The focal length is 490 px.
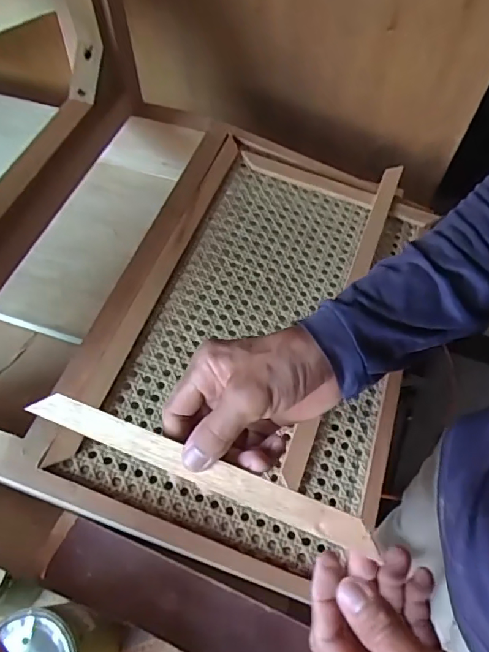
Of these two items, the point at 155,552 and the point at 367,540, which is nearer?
the point at 367,540

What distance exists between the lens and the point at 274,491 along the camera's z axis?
12.35 inches

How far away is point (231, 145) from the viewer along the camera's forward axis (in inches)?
23.91

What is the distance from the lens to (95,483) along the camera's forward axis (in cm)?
40.5

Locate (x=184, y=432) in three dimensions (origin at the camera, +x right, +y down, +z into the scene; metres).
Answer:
(-0.042, 0.074, 0.341)

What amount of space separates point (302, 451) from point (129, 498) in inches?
6.23

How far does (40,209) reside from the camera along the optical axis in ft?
1.78

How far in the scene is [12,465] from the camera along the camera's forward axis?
0.39 metres

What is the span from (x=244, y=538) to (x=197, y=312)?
0.716 ft

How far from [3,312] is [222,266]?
263mm

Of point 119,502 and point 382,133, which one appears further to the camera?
point 382,133

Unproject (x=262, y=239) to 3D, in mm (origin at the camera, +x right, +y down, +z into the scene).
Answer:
(21, -99, 560)

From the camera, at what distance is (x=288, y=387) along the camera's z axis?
29.9 cm

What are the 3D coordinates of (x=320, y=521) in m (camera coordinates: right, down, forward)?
(0.048, 0.122, 0.304)

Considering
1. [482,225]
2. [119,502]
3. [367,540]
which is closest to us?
[367,540]

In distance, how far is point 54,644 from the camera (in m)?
0.77

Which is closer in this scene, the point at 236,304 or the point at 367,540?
the point at 367,540

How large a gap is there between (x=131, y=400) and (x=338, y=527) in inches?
8.75

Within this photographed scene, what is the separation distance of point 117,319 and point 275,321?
0.526ft

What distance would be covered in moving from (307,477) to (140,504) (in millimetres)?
149

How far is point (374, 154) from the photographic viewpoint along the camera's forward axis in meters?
0.75

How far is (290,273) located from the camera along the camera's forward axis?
1.790ft

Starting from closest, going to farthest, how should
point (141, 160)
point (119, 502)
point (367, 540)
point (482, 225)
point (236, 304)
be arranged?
point (367, 540) < point (482, 225) < point (119, 502) < point (236, 304) < point (141, 160)
